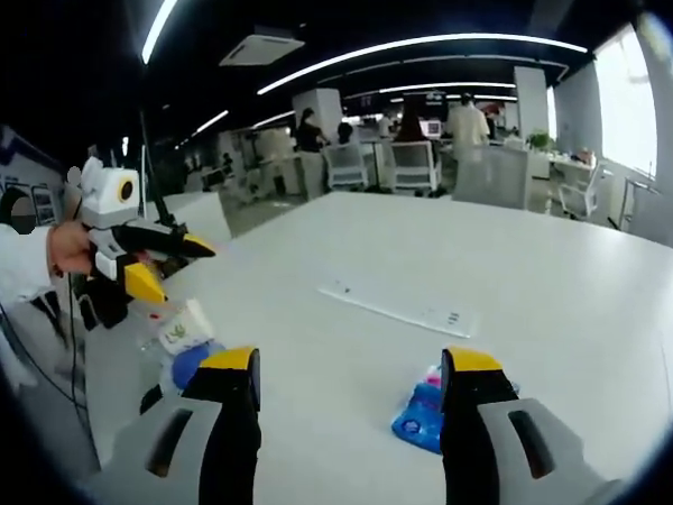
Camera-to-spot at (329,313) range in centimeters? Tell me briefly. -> Somewhere near 39 cm.
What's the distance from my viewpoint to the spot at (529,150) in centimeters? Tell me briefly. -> Roughly 211 cm from the viewpoint.
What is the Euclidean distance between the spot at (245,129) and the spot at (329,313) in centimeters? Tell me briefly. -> That's roughly 592 cm.
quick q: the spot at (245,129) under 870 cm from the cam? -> Yep.
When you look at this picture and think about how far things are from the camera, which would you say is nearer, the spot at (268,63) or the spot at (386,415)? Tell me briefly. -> The spot at (386,415), I think.
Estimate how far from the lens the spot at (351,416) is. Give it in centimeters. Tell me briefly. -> The camera is 23 cm from the spot at (351,416).
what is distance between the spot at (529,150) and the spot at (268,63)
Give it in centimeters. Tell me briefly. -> That's roughly 400 cm.
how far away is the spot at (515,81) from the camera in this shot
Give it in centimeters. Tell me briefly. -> It's 294 cm away.
